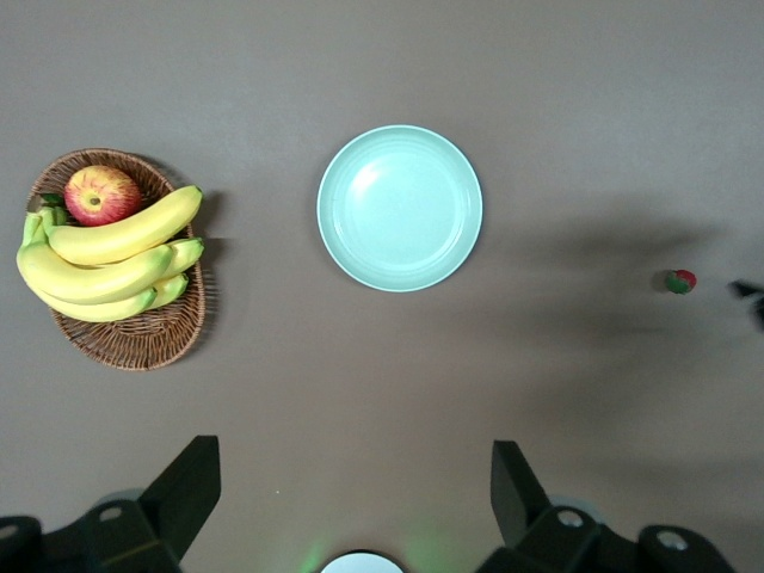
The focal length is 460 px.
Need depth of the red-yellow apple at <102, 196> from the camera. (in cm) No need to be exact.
51 cm

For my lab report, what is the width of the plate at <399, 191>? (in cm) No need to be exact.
20 cm

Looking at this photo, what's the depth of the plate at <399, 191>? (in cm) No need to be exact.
57 cm

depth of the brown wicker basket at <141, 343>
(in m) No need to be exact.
0.61 m

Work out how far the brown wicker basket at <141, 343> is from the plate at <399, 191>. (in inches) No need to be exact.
16 in

